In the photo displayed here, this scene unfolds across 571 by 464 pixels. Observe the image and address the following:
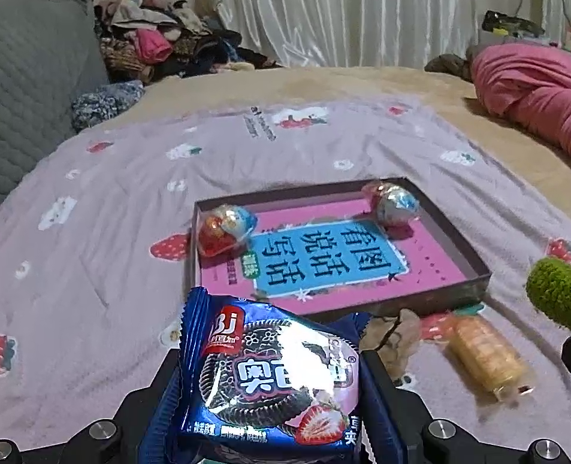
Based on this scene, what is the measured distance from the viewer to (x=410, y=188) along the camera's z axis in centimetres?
51.2

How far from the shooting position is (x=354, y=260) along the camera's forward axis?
0.41 meters

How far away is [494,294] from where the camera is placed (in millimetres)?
349

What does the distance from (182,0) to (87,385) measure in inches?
98.99

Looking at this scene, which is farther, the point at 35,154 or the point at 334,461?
the point at 35,154

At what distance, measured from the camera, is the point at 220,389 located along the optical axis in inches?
3.78

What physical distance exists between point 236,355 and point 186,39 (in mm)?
1947

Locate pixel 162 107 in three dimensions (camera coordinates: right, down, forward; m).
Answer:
(-0.393, -0.407, 1.103)

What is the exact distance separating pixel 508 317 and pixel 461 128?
633 mm

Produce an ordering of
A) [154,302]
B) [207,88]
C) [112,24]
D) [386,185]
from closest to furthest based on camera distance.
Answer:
1. [154,302]
2. [386,185]
3. [207,88]
4. [112,24]

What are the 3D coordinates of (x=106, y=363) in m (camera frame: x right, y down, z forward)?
(-0.163, 0.117, 0.293)

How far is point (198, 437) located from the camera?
0.09 metres

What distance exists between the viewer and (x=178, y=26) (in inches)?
66.26

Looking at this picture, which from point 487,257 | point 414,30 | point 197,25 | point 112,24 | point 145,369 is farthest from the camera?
point 414,30

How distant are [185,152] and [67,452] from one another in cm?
66.8

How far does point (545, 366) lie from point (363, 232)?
272mm

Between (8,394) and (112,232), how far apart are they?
10.80 inches

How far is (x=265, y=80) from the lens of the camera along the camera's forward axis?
1.34m

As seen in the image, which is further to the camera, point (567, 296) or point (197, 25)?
point (197, 25)

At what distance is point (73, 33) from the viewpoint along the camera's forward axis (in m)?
1.15

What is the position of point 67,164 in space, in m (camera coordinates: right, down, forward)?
(-0.465, -0.153, 0.689)

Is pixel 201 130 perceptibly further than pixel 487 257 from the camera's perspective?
Yes

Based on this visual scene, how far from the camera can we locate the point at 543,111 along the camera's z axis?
73.6 cm
